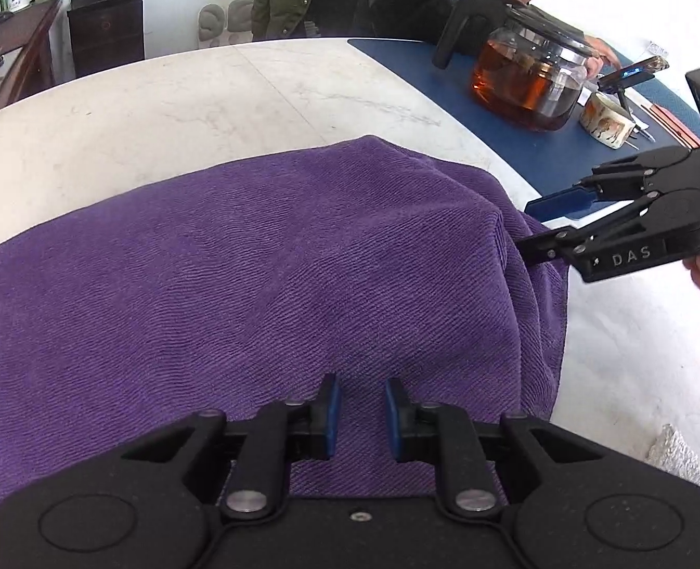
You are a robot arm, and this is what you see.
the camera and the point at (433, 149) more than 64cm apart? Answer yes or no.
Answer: no
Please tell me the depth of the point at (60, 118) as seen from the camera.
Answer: 26.2cm
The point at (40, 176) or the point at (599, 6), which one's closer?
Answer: the point at (40, 176)
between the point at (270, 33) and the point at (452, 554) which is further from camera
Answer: the point at (270, 33)
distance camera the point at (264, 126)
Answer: 28.6cm
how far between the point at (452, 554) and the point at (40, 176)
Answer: 32.6cm
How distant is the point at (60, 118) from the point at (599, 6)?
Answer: 303.7cm
